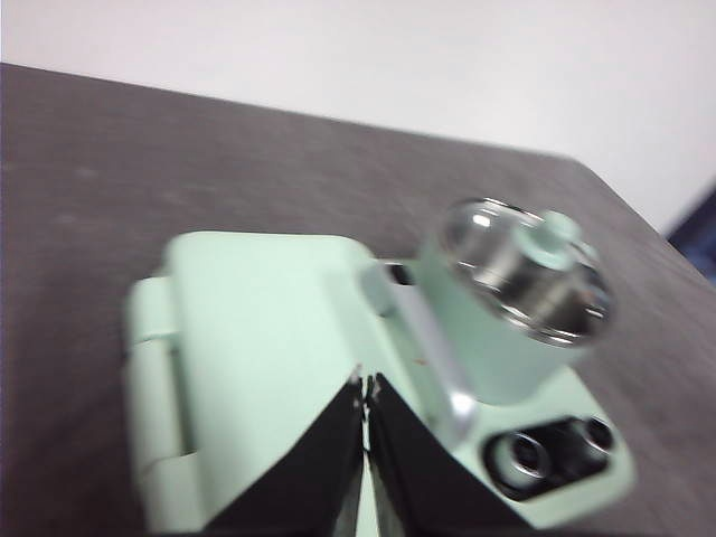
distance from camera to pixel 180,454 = 27 centimetres.
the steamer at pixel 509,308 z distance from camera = 35 centimetres.
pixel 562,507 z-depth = 36 centimetres.
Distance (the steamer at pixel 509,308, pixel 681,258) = 75 centimetres.
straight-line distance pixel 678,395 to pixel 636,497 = 20 centimetres.
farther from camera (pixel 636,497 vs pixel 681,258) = Pixel 681,258.
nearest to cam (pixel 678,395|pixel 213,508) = Pixel 213,508.
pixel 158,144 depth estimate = 58 centimetres.
